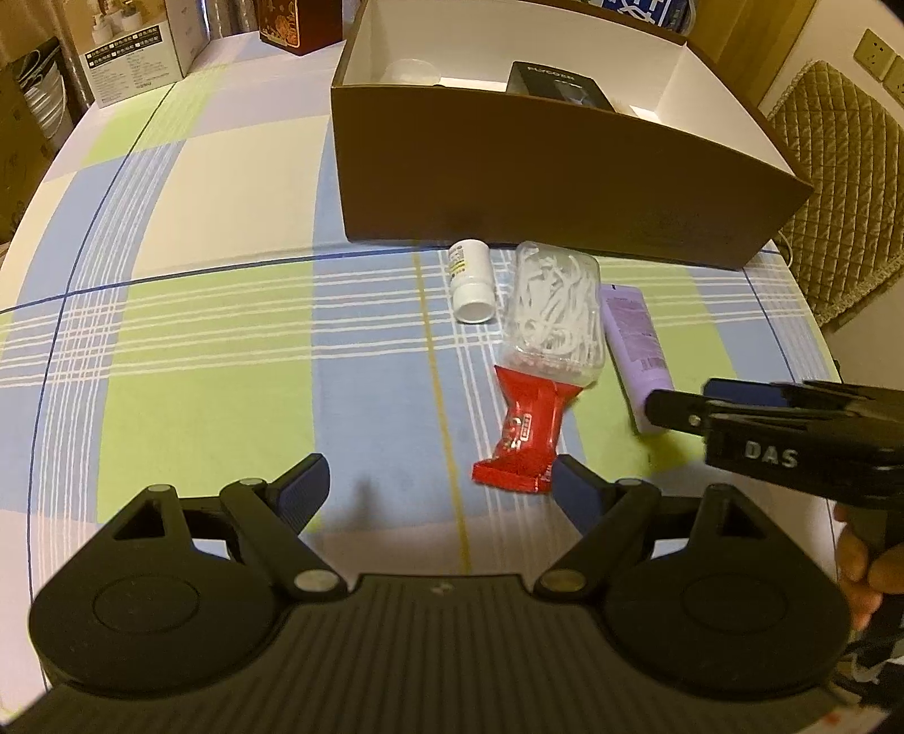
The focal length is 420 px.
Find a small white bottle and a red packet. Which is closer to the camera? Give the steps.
Small white bottle: at (472, 284), depth ≈ 24.3 cm
Red packet: at (522, 459), depth ≈ 20.0 cm
Depths: 20.0 < 24.3
Closer: red packet
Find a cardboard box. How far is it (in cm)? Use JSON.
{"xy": [695, 179], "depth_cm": 21.7}
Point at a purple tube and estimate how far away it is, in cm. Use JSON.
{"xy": [632, 337], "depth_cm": 24.3}
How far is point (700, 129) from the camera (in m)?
0.330
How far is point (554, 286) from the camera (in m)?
0.247
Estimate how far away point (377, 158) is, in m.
0.209
